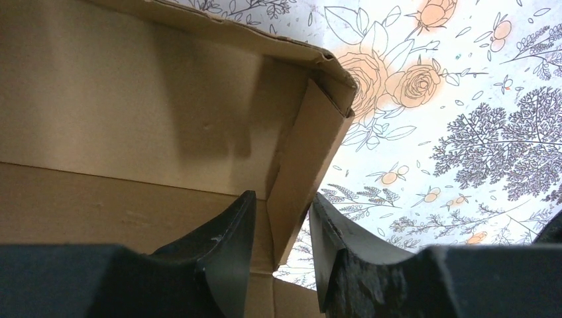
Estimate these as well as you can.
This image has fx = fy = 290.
[request] To reach the flowered table cover seen at (443, 175) from the image centre, should the gripper move towards or away from the image's left edge?
1) away from
2) towards
[reply] 1) away from
[request] Hooking the flowered table cover seen at (443, 175) and towing it leftward across the picture would take it which way, away from the centre or toward the centre?
1) away from the centre
2) toward the centre
[reply] 2) toward the centre
